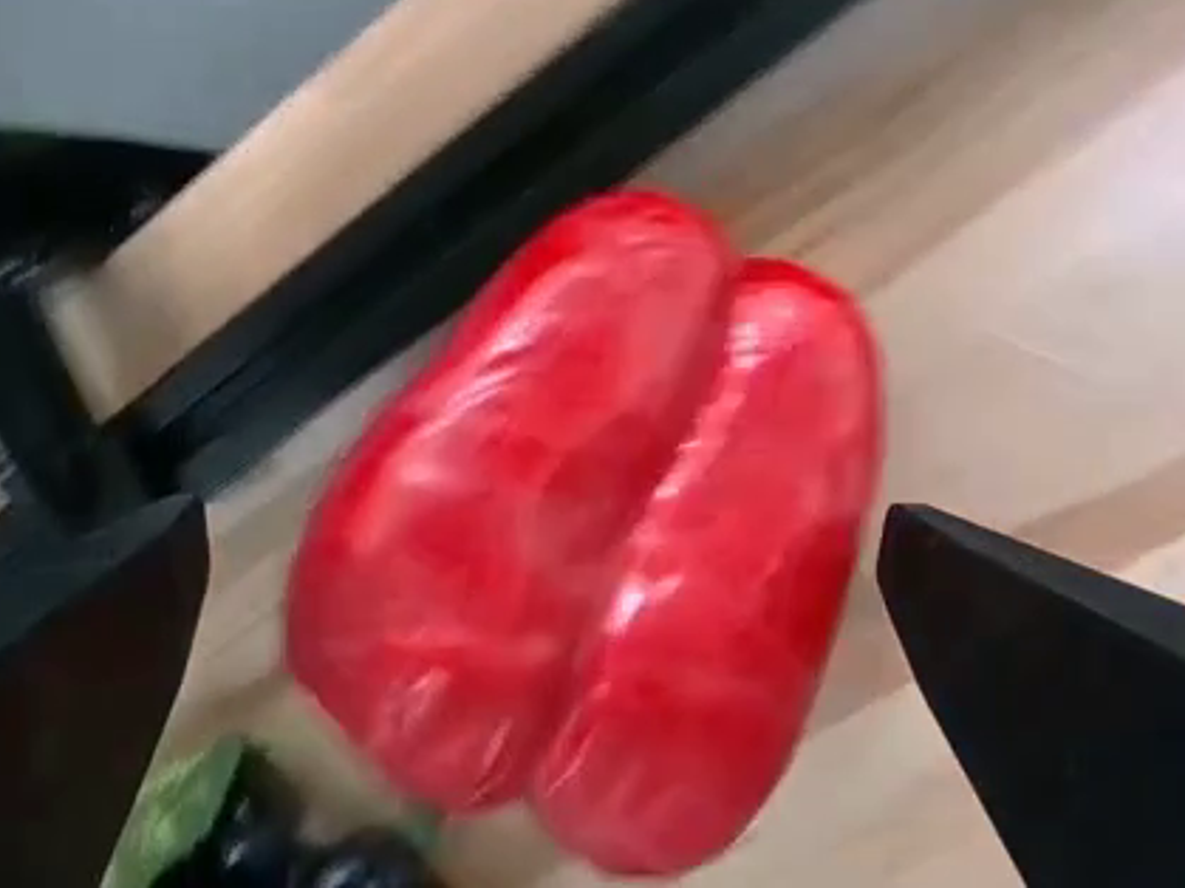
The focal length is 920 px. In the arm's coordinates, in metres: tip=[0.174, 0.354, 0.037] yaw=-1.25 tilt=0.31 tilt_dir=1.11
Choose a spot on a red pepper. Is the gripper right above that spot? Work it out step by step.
Red pepper: at (572, 572)
Where the gripper would land: (566, 542)
Offset right in the picture ≈ 0.001 m
Offset up in the picture ≈ -0.004 m
Picture right, in the arm's axes = (cos(yaw), sin(yaw)) = (cos(-1.25), sin(-1.25)) = (0.315, -0.949)
Picture up, in the arm's axes = (-sin(yaw), cos(yaw)) = (0.949, 0.315)
Move = offset right × picture right + offset up × picture up = 0.001 × (0.315, -0.949) + (-0.004) × (0.949, 0.315) = (-0.003, -0.002) m
New position = tip + move = (0.174, 0.354) + (-0.003, -0.002) = (0.171, 0.352) m
Length of the move = √((-0.003)² + (-0.002)²) = 0.004 m
Lined up (within 0.02 m)? 0.004 < 0.02, so yes
